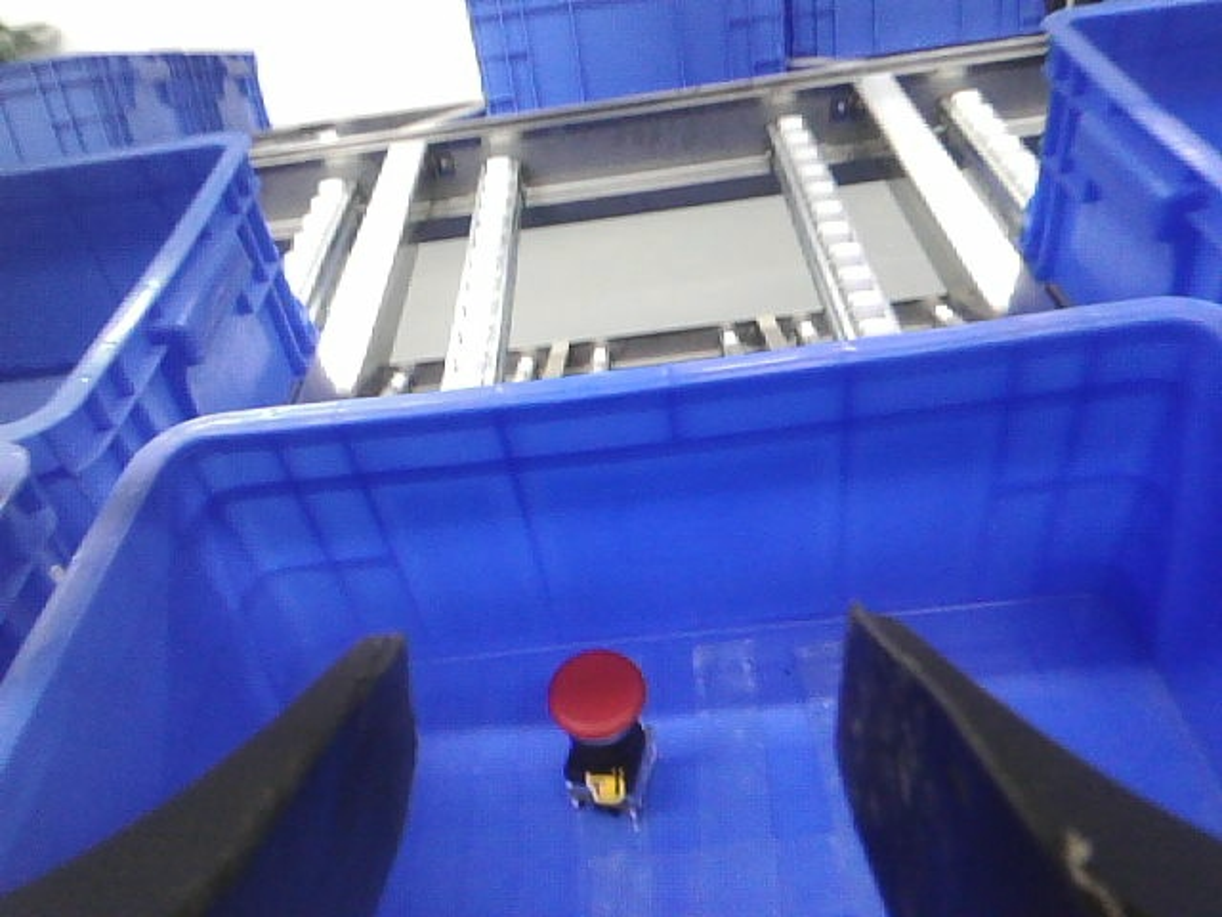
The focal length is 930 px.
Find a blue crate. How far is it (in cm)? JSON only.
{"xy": [548, 52], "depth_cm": 119.3}
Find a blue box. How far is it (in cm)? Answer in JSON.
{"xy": [1127, 205], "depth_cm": 50.4}
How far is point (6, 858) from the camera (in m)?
0.261
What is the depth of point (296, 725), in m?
0.090
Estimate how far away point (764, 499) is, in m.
0.398
